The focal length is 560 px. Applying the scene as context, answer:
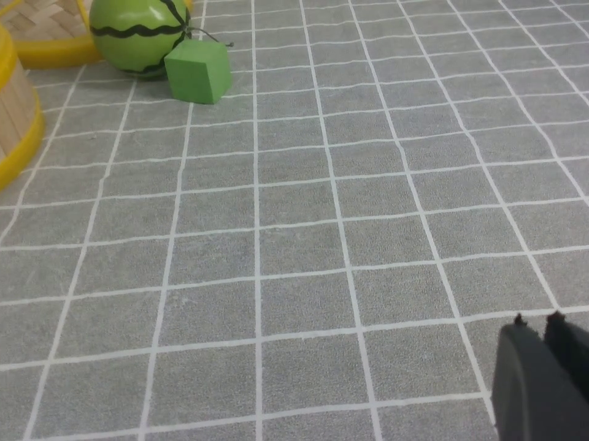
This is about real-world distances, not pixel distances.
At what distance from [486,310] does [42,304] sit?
0.737ft

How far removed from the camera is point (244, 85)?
456 mm

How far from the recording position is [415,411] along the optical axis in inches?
9.17

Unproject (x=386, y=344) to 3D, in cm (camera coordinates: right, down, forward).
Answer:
(4.3, 5.8, 25.9)

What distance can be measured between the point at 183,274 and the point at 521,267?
18.0cm

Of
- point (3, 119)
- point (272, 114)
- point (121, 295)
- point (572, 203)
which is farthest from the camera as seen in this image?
point (272, 114)

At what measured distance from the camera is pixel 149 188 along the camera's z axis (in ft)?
1.181

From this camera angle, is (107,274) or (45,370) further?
(107,274)

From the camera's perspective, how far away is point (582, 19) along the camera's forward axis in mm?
505

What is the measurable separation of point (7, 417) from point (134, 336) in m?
0.061

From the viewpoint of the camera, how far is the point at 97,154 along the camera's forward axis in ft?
1.285

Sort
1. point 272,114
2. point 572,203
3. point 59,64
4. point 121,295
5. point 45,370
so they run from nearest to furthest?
point 45,370, point 121,295, point 572,203, point 272,114, point 59,64

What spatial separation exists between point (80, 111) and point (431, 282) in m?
0.302

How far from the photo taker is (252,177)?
363mm

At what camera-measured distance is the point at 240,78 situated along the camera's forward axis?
0.463 metres

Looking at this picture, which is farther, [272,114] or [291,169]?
[272,114]

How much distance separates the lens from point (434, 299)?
27.8cm

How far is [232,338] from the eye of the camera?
26.8 centimetres

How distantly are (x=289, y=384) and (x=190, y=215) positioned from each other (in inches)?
5.23

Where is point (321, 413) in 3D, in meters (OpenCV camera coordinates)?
(0.012, 0.082, 0.236)

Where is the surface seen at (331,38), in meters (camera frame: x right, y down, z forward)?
(0.033, -0.166, 0.509)

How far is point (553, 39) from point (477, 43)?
0.218 feet

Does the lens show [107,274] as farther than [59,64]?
No
